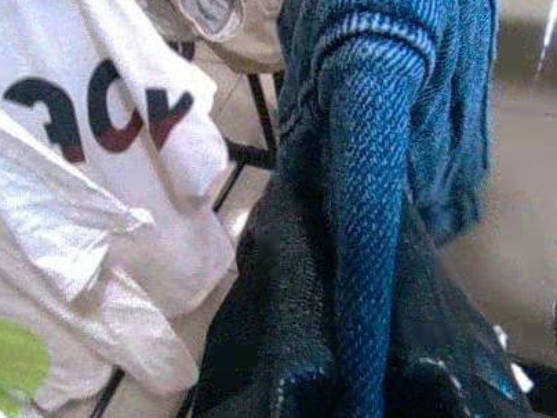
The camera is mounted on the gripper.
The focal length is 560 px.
The spot at pixel [50, 236] appears at a camera distance of 50.7 centimeters.
Relative to the spot at pixel [123, 29], the spot at pixel [142, 173] is further back by 12.6 centimeters.
Of the spot at pixel [188, 31] and the spot at pixel [203, 397], the more distant from the viewpoint is the spot at pixel [188, 31].
In camera coordinates, the spot at pixel [134, 335] has a depth of 73.6 centimeters.
